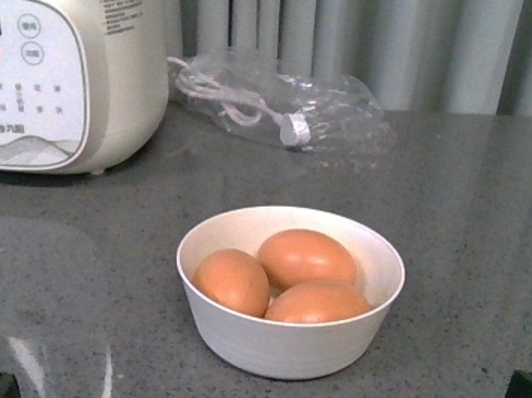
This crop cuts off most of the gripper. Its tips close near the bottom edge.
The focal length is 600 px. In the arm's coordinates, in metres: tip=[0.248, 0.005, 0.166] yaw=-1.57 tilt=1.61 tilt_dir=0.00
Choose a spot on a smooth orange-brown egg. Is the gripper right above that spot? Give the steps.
Smooth orange-brown egg: at (295, 256)
Spot straight below the gripper: below the picture
Gap right in the picture: about 0.042 m
Gap up in the picture: about 0.217 m
Picture right, in the arm's axes = (cos(yaw), sin(yaw)) = (cos(-1.57), sin(-1.57)) = (0.001, -1.000)
Picture up, in the arm's axes = (-sin(yaw), cos(yaw)) = (1.000, 0.001)
Move = gap right * picture right + gap up * picture up = 0.042 * (0.001, -1.000) + 0.217 * (1.000, 0.001) = (0.217, -0.042) m
Target = tip + move = (0.248, 0.005) + (0.217, -0.042) = (0.465, -0.037) m
Distance to move = sqrt(0.217^2 + (-0.042)^2) = 0.221 m
Lined up (within 0.02 m)? 0.221 >= 0.02, so no
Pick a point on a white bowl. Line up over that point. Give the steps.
White bowl: at (288, 352)
Spot straight below the gripper: below the picture
Gap right in the picture: about 0.030 m
Gap up in the picture: about 0.147 m
Picture right, in the arm's axes = (cos(yaw), sin(yaw)) = (cos(-1.57), sin(-1.57)) = (0.001, -1.000)
Picture up, in the arm's axes = (-sin(yaw), cos(yaw)) = (1.000, 0.001)
Move = gap right * picture right + gap up * picture up = 0.030 * (0.001, -1.000) + 0.147 * (1.000, 0.001) = (0.147, -0.030) m
Target = tip + move = (0.248, 0.005) + (0.147, -0.030) = (0.395, -0.025) m
Distance to move = sqrt(0.147^2 + (-0.030)^2) = 0.150 m
Lined up before the move (within 0.02 m)? 0.150 >= 0.02, so no
